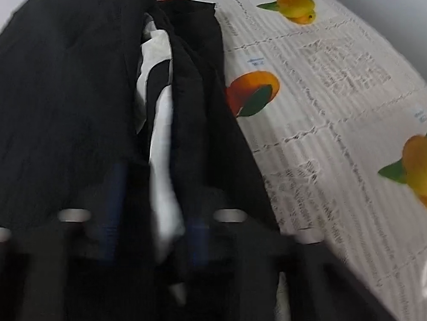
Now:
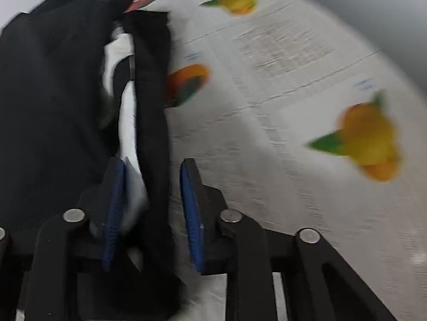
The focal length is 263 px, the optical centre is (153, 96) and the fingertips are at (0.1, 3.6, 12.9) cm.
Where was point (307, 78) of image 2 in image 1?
[373, 101]
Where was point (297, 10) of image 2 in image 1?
[355, 28]
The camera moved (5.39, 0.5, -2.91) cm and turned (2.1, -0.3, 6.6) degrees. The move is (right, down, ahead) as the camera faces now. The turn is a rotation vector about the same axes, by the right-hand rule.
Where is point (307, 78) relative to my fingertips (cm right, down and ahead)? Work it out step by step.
In image 1: (373, 101)
Lens distortion: too large to triangulate
Estimated depth ~ 18.5 cm
Right of the camera ~ 12.4 cm
Down from the camera ~ -1.5 cm
Offset = (right, down, depth) - fingertips = (12.4, -1.5, 18.5) - (0.1, 3.6, 12.9) = (12.3, -5.1, 5.6) cm
Would the fingertips close on that exact spot? no
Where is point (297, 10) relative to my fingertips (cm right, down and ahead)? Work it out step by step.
In image 1: (355, 28)
Lens distortion: too large to triangulate
Estimated depth ~ 25.6 cm
Right of the camera ~ 16.4 cm
Down from the camera ~ -9.9 cm
Offset = (right, down, depth) - fingertips = (16.4, -9.9, 25.6) - (0.1, 3.6, 12.9) = (16.3, -13.5, 12.7) cm
Would the fingertips close on that exact spot? no
